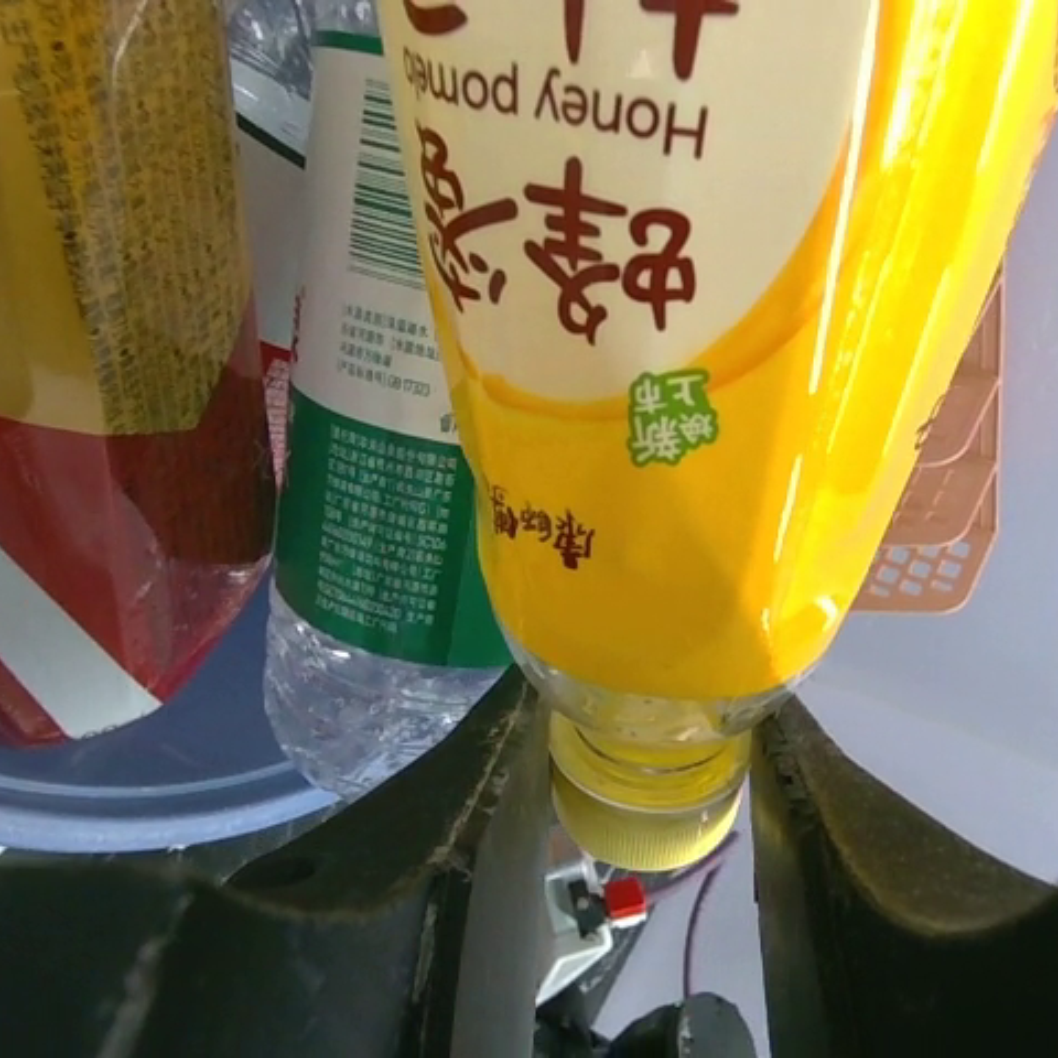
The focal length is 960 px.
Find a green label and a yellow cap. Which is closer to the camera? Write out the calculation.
Green label: pixel (380, 563), depth ≈ 14.8 cm
Yellow cap: pixel (638, 838), depth ≈ 12.0 cm
Compare the depths: 12.0 < 14.8
Answer: yellow cap
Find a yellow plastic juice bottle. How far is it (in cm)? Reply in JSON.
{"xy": [717, 175], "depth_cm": 6.7}
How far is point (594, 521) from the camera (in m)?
0.086
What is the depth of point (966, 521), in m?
0.636
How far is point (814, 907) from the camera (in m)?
0.063
